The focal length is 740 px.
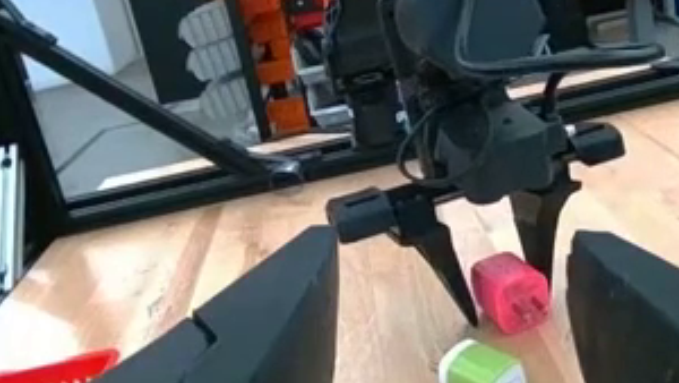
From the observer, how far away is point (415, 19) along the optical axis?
345 millimetres

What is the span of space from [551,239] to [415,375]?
0.116 m

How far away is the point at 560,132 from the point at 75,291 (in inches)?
16.58

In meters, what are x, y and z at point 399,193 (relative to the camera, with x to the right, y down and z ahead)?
(0.036, 0.001, 0.436)

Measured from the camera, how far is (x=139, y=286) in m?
0.605

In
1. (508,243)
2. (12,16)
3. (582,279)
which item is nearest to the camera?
(582,279)

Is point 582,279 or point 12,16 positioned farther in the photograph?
point 12,16

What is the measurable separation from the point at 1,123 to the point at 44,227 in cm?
11.0

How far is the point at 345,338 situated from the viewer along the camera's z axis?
46.5 centimetres

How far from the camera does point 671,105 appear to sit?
0.710 meters

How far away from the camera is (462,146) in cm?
38.6

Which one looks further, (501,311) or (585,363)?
(501,311)

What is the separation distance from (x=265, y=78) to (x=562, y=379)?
95.63 inches

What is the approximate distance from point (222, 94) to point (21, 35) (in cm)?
216.1

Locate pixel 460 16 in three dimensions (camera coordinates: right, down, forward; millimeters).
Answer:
(57, -82, 341)

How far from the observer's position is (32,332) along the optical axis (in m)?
0.575

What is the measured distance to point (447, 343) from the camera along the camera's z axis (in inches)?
17.14

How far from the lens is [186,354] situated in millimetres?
69

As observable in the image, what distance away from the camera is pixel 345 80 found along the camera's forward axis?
0.747m

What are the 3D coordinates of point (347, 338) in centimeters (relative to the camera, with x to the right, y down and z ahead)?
(0.6, 9.0, 46.4)

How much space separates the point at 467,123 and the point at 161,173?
0.496 meters

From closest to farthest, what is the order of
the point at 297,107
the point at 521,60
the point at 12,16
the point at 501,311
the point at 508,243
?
the point at 521,60, the point at 501,311, the point at 508,243, the point at 12,16, the point at 297,107

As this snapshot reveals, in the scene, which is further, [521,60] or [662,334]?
[521,60]
